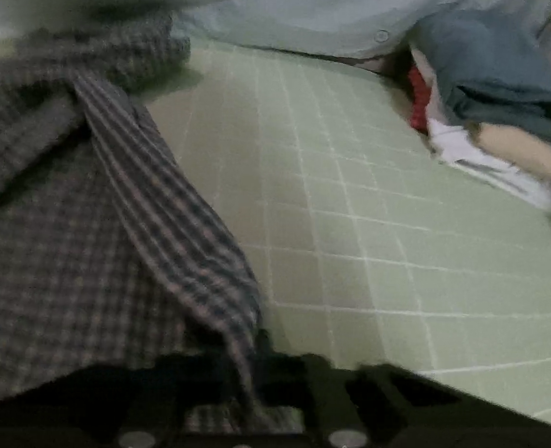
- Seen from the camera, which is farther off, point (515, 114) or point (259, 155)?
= point (515, 114)
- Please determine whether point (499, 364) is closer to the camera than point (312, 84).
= yes
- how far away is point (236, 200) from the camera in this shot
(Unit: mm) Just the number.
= 264
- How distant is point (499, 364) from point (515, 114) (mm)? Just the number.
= 317
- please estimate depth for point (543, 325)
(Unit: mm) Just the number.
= 259
